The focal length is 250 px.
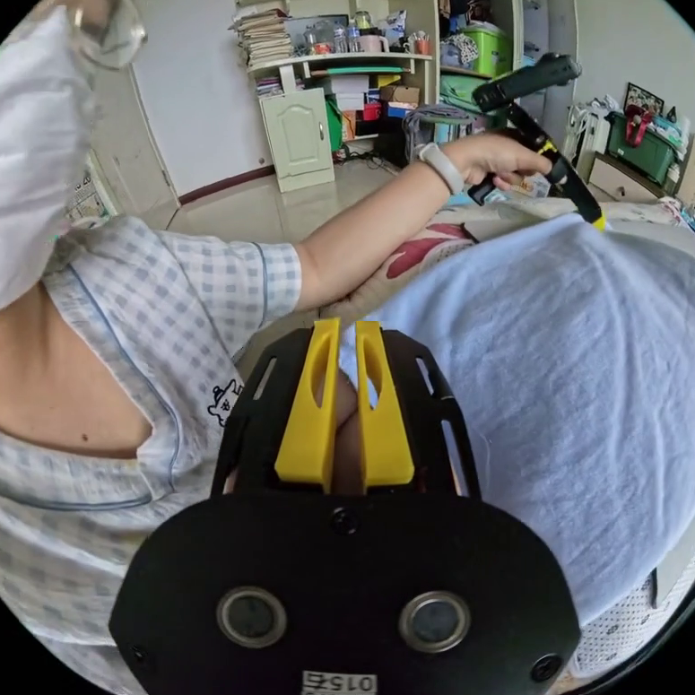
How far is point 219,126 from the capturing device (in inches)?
62.43

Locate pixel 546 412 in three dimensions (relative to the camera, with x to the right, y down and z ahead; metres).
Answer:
(0.151, 0.053, 0.154)

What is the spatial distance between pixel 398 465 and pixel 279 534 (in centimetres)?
3.4

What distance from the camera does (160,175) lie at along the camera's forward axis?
1.69 m

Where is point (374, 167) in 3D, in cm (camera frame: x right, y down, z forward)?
(25.7, -171.4, 202.9)

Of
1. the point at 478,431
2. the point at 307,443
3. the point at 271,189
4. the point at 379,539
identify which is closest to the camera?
the point at 379,539

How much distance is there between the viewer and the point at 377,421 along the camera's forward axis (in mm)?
75

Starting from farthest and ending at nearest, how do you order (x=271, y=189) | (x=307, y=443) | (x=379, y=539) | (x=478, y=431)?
(x=271, y=189)
(x=478, y=431)
(x=307, y=443)
(x=379, y=539)

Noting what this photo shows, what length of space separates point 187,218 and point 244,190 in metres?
0.58

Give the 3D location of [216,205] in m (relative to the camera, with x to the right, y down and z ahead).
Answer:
(-1.170, -1.230, 1.841)

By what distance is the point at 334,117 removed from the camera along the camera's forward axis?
5.190 ft

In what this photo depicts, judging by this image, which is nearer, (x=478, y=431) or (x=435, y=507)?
(x=435, y=507)

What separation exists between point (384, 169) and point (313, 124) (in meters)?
0.81

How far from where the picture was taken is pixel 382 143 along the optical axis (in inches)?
78.47

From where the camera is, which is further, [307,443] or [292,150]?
[292,150]

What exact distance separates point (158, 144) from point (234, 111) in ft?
2.70

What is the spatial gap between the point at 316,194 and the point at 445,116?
3.679 feet

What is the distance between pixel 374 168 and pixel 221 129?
1.53 meters

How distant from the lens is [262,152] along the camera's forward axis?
1.92m

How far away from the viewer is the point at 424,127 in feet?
4.47

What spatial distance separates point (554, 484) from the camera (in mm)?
127

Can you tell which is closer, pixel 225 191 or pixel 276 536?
pixel 276 536

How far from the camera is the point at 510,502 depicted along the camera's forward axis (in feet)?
0.50
